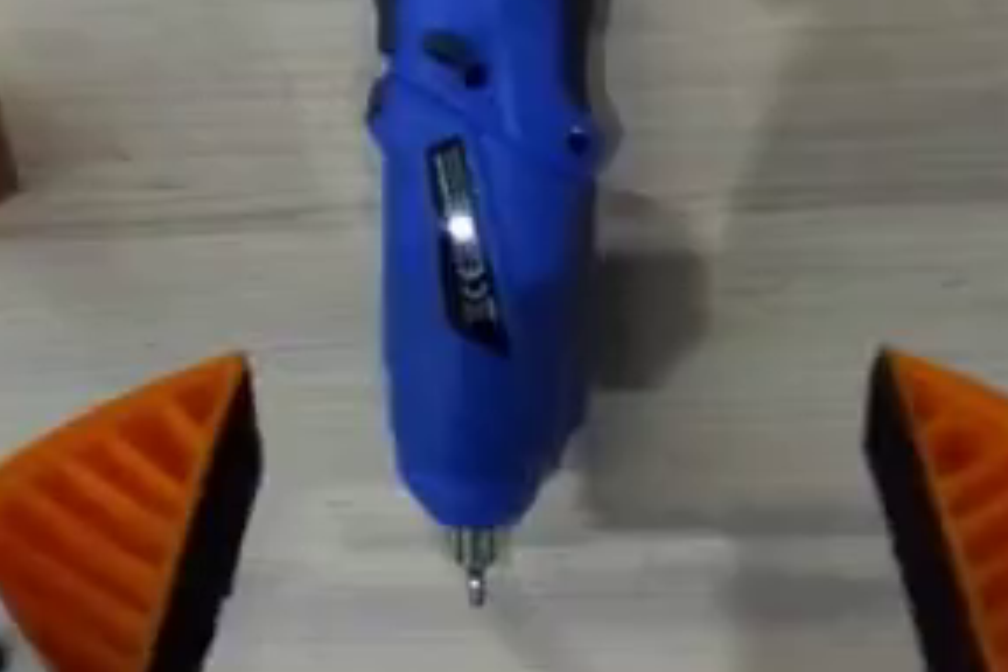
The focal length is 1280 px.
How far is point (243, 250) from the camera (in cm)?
34.3
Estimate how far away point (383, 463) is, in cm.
35.1
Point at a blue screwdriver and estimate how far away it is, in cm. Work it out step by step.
Location: (477, 169)
Endpoints: (379, 158), (603, 154)
Span in pixels = sqrt((603 - 379)**2 + (158 - 154)**2) = 224 px
Actual span ~ 5.3 cm
Distance from the camera = focal length * actual span / span in pixels = 1280 * 5.3 / 224 = 30.3 cm
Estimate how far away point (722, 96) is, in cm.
32.6
